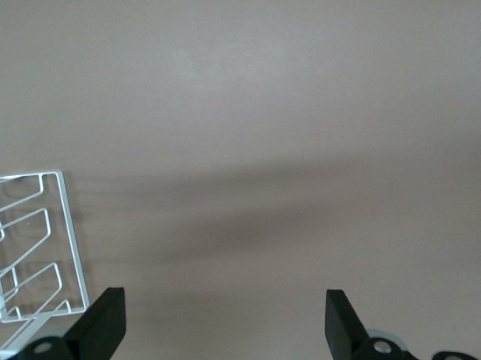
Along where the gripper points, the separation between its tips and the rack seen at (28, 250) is 12.1 inches.
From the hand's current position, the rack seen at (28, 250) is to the left.
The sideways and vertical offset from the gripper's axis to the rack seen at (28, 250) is 11.9 inches left and 3.4 inches down.
